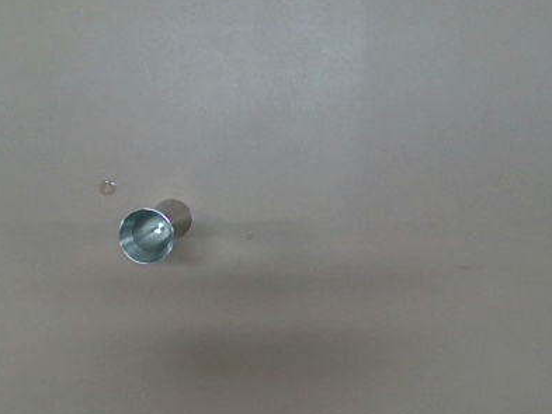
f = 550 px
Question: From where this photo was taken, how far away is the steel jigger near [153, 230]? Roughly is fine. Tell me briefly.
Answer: The camera is separated from the steel jigger near [153, 230] by 47 centimetres.

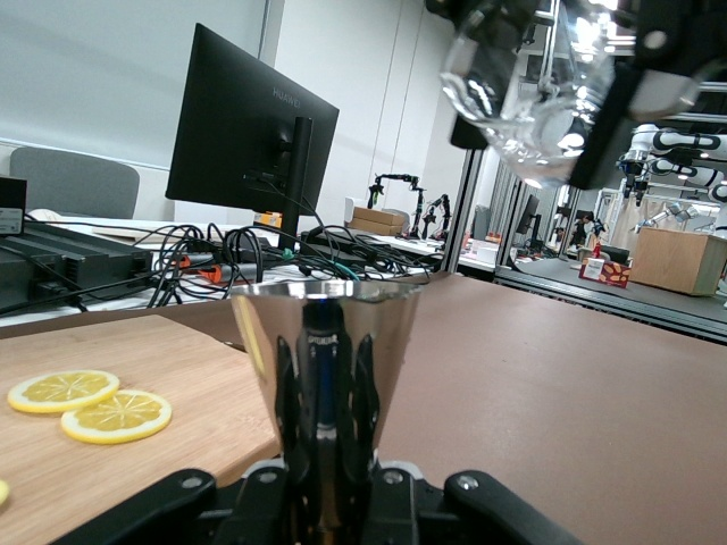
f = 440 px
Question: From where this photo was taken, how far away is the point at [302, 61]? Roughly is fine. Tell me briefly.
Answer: The camera is separated from the point at [302, 61] by 316 centimetres.

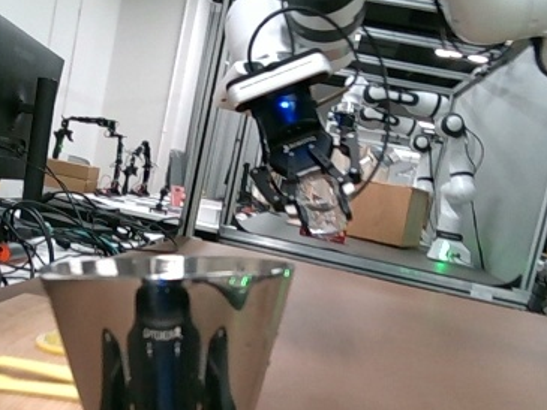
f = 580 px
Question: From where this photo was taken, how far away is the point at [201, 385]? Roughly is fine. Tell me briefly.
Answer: The camera is separated from the point at [201, 385] by 10 centimetres.

